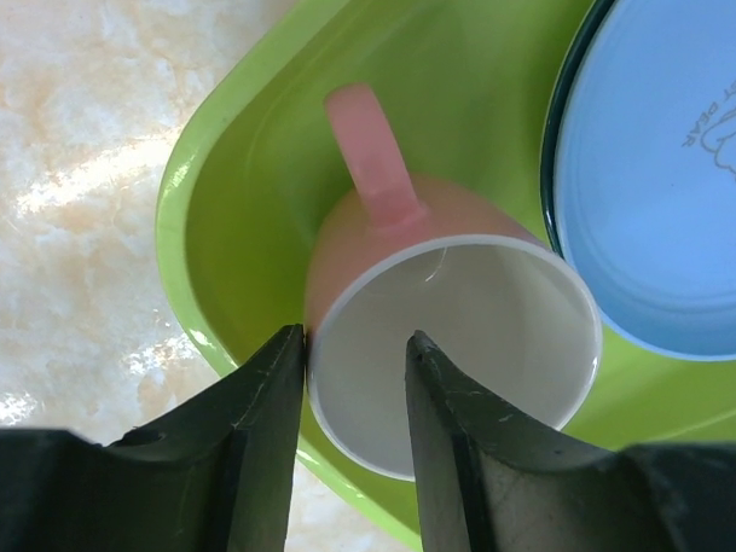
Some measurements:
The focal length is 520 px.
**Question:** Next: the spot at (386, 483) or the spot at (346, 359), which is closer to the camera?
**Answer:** The spot at (346, 359).

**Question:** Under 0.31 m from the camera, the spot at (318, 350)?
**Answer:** Yes.

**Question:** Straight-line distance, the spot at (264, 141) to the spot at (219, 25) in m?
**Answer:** About 0.045 m.

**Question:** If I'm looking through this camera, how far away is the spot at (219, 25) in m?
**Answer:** About 0.192 m.

